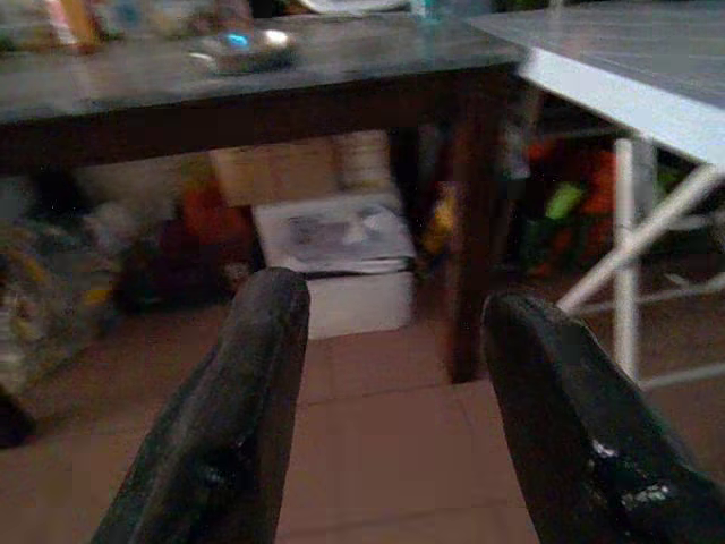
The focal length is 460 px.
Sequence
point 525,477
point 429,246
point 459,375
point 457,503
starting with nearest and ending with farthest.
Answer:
point 525,477 → point 457,503 → point 459,375 → point 429,246

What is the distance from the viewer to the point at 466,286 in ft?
2.864

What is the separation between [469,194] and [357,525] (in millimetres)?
616

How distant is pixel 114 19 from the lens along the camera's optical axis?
93.6cm

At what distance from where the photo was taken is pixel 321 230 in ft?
3.676

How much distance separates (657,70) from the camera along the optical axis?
18.82 inches

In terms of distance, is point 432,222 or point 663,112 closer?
point 663,112

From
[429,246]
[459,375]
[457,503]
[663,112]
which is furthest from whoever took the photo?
[429,246]

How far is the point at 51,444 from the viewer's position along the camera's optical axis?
3.219ft

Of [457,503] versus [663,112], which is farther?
[457,503]

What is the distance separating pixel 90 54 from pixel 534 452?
101.9 cm

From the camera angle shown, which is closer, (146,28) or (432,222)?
(146,28)

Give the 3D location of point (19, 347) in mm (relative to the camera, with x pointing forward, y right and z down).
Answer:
(1106, -835, 193)

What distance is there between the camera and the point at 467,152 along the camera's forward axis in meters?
0.708

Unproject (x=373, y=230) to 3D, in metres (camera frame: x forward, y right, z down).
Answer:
(1.086, 0.021, -0.088)

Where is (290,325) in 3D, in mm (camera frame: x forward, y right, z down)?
(82, -13, 10)

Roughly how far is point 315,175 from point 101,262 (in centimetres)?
59.4

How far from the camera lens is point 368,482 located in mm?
873

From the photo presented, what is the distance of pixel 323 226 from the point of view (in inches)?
44.83

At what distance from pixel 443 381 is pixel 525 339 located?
3.307ft

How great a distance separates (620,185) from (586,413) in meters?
0.814

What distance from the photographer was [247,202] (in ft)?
3.860
